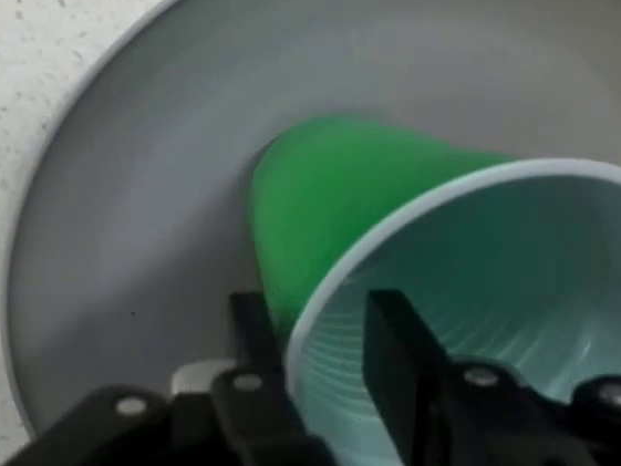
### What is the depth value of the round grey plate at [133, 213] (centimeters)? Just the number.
26.3

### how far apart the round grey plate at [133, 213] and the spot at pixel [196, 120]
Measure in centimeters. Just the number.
3.8

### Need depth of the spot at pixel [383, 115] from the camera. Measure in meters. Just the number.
0.267

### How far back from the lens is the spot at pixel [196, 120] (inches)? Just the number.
10.0

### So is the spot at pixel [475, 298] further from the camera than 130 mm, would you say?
Yes.

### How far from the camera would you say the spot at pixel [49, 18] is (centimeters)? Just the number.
23.6

